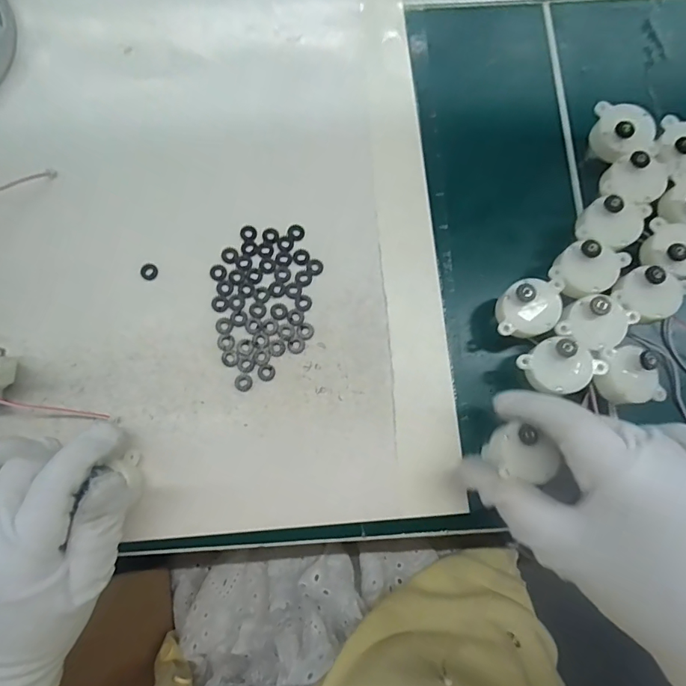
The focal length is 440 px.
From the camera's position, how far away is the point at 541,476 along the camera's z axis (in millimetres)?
231

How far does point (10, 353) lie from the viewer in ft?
0.782

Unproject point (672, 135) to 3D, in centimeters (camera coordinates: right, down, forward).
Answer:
(19.5, -12.3, 30.1)

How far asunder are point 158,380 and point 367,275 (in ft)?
0.476

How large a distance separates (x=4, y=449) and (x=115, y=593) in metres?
0.183

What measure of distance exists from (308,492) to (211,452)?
0.062 m

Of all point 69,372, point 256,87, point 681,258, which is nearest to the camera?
point 69,372

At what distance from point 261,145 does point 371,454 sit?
214 mm

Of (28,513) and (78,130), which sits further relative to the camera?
(78,130)

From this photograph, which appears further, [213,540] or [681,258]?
[681,258]

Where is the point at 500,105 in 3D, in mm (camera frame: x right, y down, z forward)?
(102, -158, 325)

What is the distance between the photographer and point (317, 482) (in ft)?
0.838

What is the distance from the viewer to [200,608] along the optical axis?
33.8 cm

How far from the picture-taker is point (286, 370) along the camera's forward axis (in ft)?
0.871

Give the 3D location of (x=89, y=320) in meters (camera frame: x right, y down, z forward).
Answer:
(-0.157, -0.013, 0.257)

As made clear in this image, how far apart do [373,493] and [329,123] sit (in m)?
0.239

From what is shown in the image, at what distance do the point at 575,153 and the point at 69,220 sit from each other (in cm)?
33.1

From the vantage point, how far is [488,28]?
0.336 metres

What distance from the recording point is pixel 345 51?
31.3cm

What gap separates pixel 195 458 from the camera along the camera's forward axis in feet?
0.804

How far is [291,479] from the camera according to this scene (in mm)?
254

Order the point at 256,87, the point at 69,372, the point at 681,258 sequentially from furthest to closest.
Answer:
the point at 256,87
the point at 681,258
the point at 69,372

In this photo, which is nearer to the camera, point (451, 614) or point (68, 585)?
point (68, 585)
